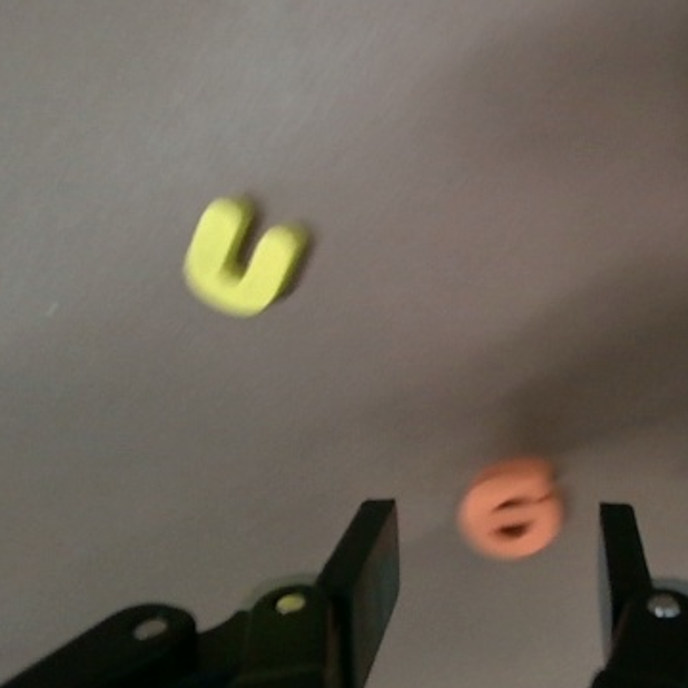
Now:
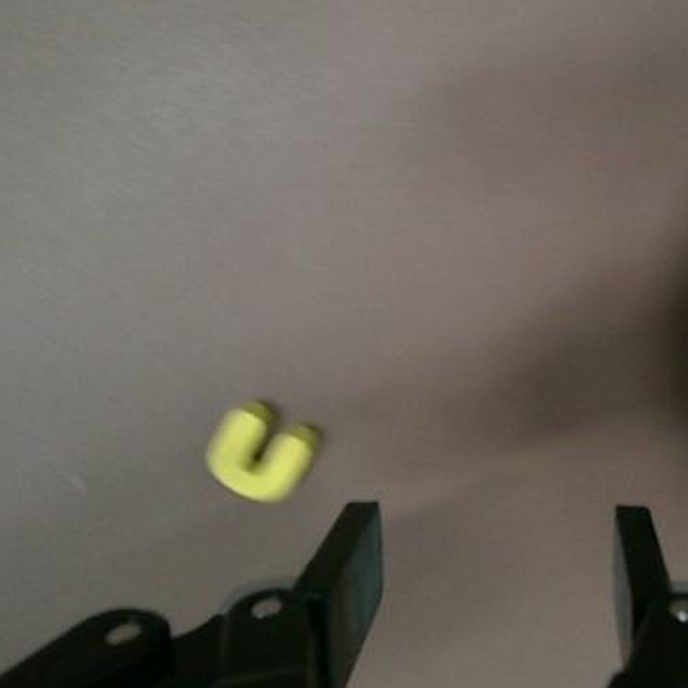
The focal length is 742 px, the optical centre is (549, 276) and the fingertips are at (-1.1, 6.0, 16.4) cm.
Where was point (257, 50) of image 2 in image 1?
out of view
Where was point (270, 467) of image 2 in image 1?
[254, 267]
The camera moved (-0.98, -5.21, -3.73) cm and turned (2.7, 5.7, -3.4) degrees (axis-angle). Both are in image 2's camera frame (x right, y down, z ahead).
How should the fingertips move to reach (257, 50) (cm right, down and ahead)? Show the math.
In image 1: out of view, so can't triangulate
Estimated depth ≈ 18.7 cm
Right of the camera = (x - centre x) · depth / focal length = (257 - 549) · 18.7 / 742 = -7.4 cm
Down from the camera = (y - centre y) · depth / focal length = (50 - 276) · 18.7 / 742 = -5.7 cm
From the fingertips = (right, down, depth) - fingertips = (-7.4, -5.7, 18.7) - (-1.1, 6.0, 16.4) = (-6.3, -11.7, 2.3) cm
Between the fingers? no
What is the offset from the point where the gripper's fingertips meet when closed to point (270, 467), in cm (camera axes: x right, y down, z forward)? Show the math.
In image 1: (254, 267)
Lens distortion: small
With the camera's turn undone = (254, 267) rotated by (-2.7, -5.7, 3.4) degrees = (165, 282)
Disparity in y = 282 - 467 = -185 px
Pixels from centre = 282 - 276 = 6 px
Depth = (focal length · move down - pixels from centre · move ahead) / disparity = (742 · (-5.21) - 6 · (-3.73)) / (-185) = (-3865.82 - (-22.38)) / (-185) = -3843.44 / (-185) = 20.8 cm
Right of the camera = (x - centre x) · depth / focal length = (270 - 549) · 20.8 / 742 = -7.8 cm
Down from the camera = (y - centre y) · depth / focal length = (467 - 276) · 20.8 / 742 = 5.4 cm
From the fingertips = (right, down, depth) - fingertips = (-7.8, 5.4, 20.8) - (-1.1, 6.0, 16.4) = (-6.7, -0.6, 4.4) cm
Between the fingers? no
